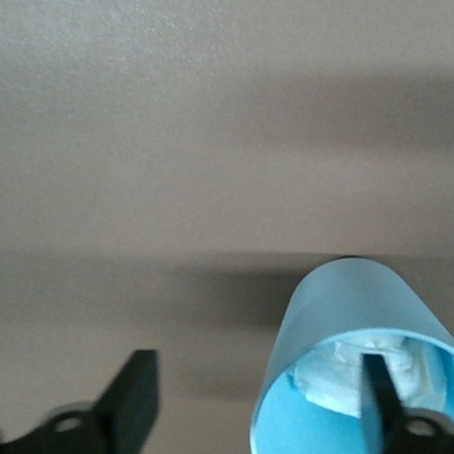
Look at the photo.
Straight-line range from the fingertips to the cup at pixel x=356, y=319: 41 mm.
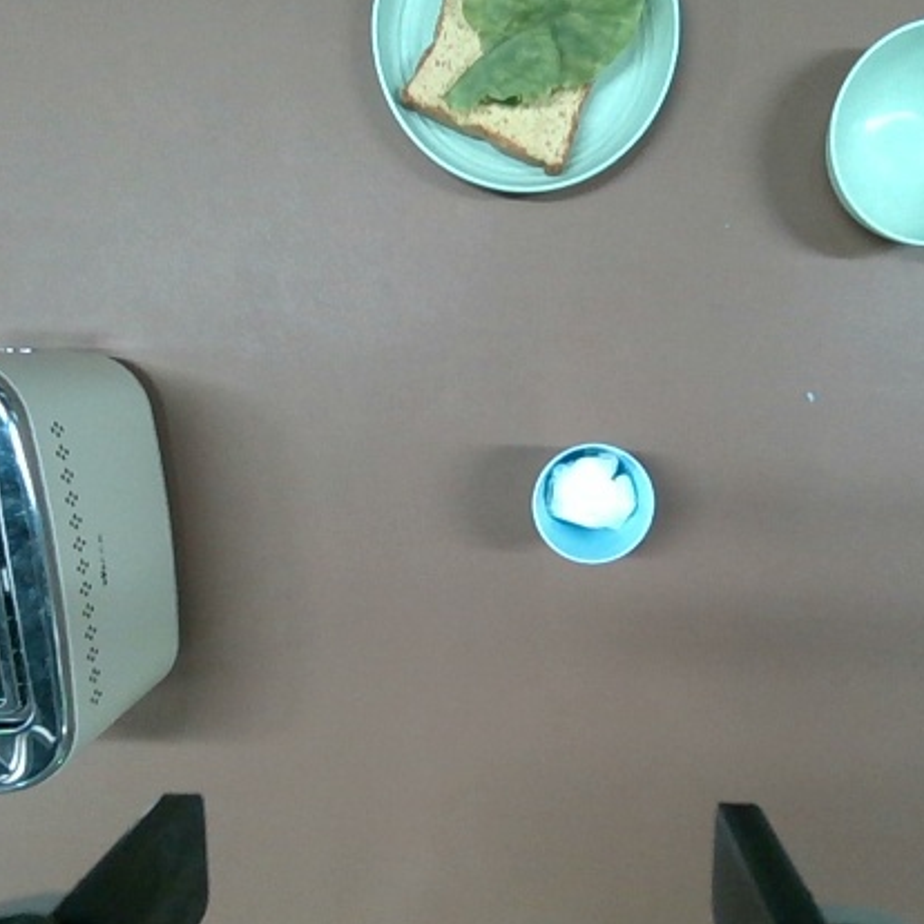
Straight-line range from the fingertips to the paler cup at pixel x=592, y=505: 427 mm.
